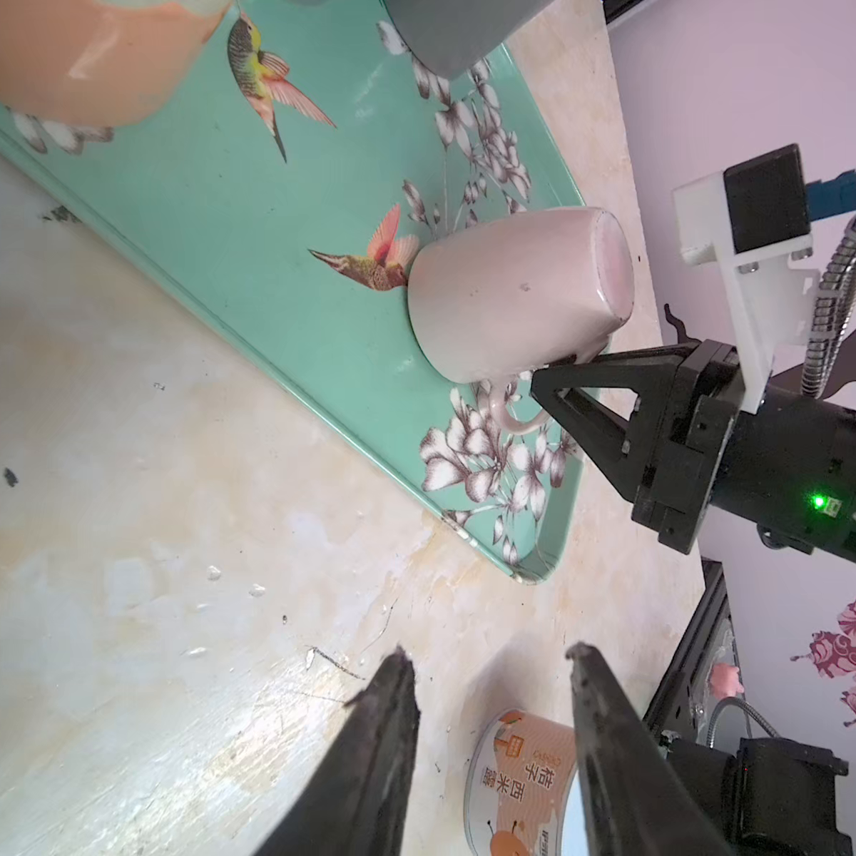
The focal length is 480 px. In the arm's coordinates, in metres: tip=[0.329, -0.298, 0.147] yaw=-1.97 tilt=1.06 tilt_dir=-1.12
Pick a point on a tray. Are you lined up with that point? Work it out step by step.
Tray: at (250, 227)
Spot straight below the gripper: (206, 617)
Gap right in the picture ≈ -0.006 m, ignoring height (the point only appears right of the landing spot because of the viewpoint)
Gap up in the picture ≈ 0.146 m
Picture right, in the arm's axes = (cos(yaw), sin(yaw)) = (cos(-1.97), sin(-1.97)) = (-0.389, -0.921)
Picture up, in the arm's axes = (-sin(yaw), cos(yaw)) = (0.921, -0.389)
Move = gap right × picture right + gap up × picture up = -0.006 × (-0.389, -0.921) + 0.146 × (0.921, -0.389) = (0.137, -0.051) m
Goal = tip + move = (0.329, -0.298) + (0.137, -0.051) = (0.466, -0.349) m
Length of the move = √(0.137² + (-0.051)²) = 0.146 m
Lined up (within 0.02 m)? 0.146 ≥ 0.02, so no
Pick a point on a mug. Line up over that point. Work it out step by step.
Mug: at (521, 289)
Spot straight below the gripper: (206, 617)
Gap right in the picture ≈ 0.092 m
Gap up in the picture ≈ 0.134 m
Picture right, in the arm's axes = (cos(yaw), sin(yaw)) = (cos(-1.97), sin(-1.97)) = (-0.389, -0.921)
Picture up, in the arm's axes = (-sin(yaw), cos(yaw)) = (0.921, -0.389)
Move = gap right × picture right + gap up × picture up = 0.092 × (-0.389, -0.921) + 0.134 × (0.921, -0.389) = (0.088, -0.137) m
Goal = tip + move = (0.329, -0.298) + (0.088, -0.137) = (0.417, -0.435) m
Length of the move = √(0.088² + (-0.137)²) = 0.163 m
Lined up before the move (within 0.02 m)? 0.163 ≥ 0.02, so no
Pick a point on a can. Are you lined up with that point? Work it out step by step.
Can: at (521, 812)
Spot straight below the gripper: (206, 617)
Gap right in the picture ≈ 0.152 m
Gap up in the picture ≈ -0.101 m
Picture right, in the arm's axes = (cos(yaw), sin(yaw)) = (cos(-1.97), sin(-1.97)) = (-0.389, -0.921)
Picture up, in the arm's axes = (-sin(yaw), cos(yaw)) = (0.921, -0.389)
Move = gap right × picture right + gap up × picture up = 0.152 × (-0.389, -0.921) + (-0.101) × (0.921, -0.389) = (-0.152, -0.101) m
Goal = tip + move = (0.329, -0.298) + (-0.152, -0.101) = (0.177, -0.399) m
Length of the move = √((-0.152)² + (-0.101)²) = 0.182 m
Lined up (within 0.02 m)? 0.182 ≥ 0.02, so no
